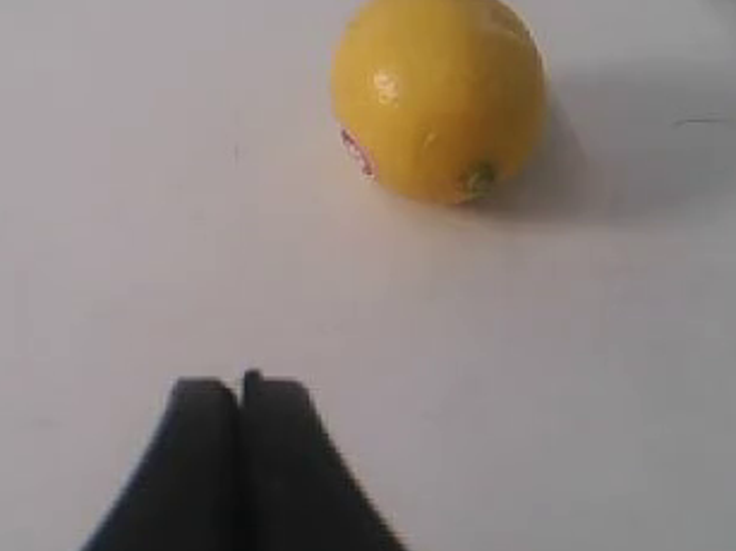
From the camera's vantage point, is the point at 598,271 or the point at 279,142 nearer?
the point at 598,271

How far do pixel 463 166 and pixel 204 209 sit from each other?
0.074 meters

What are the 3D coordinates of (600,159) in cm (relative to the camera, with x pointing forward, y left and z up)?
(33.9, -6.4, 3.3)

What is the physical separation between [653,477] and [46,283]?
153mm

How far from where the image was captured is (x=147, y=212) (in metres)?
0.323

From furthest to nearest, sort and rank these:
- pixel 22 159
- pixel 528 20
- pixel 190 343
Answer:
pixel 528 20
pixel 22 159
pixel 190 343

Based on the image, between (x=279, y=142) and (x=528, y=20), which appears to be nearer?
(x=279, y=142)

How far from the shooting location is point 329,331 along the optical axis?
0.969 feet

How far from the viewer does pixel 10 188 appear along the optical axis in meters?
0.330

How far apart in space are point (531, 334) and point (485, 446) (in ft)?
0.115

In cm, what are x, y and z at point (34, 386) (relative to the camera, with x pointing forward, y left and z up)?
(28.2, 8.0, -2.7)

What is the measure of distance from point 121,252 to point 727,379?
152 mm

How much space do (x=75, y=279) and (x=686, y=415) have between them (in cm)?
15.2

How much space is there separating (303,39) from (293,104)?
0.034 metres

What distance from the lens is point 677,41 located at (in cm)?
37.6

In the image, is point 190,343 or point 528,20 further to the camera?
point 528,20

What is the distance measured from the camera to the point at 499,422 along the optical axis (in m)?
0.278

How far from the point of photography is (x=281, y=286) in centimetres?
30.5

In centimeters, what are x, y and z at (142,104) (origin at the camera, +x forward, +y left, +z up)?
(35.5, 6.9, 5.2)

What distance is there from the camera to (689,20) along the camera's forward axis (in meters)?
0.384

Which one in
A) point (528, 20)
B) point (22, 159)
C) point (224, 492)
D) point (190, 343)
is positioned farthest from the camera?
point (528, 20)

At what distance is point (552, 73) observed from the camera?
366 mm

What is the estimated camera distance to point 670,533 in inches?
10.25
